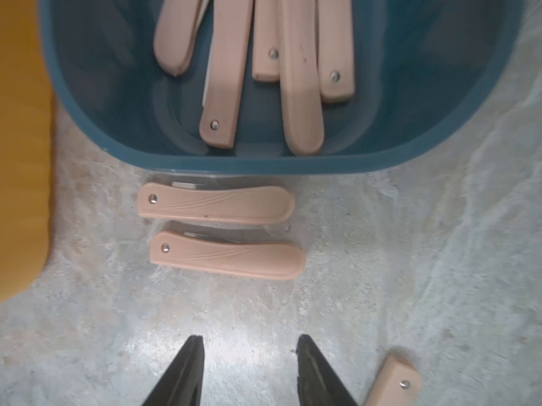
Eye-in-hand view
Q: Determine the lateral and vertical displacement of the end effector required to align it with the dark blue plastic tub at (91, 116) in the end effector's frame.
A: Aligning the claw with the dark blue plastic tub at (91, 116) in the gripper's frame takes 0.064m left and 0.080m up.
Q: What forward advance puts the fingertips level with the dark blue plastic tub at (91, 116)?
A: Roughly 0.035m.
